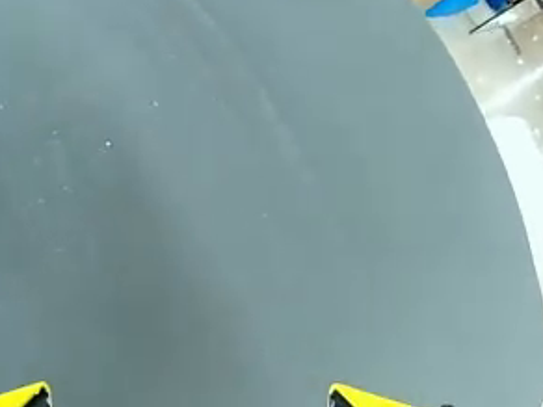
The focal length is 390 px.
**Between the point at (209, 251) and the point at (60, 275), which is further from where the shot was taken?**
The point at (209, 251).

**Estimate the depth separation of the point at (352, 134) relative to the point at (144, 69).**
About 68 millimeters.

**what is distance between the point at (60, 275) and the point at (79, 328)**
About 33 millimeters.

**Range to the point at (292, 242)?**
About 268 millimeters.

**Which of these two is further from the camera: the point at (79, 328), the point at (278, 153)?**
The point at (278, 153).

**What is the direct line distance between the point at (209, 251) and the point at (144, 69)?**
About 131 millimeters.

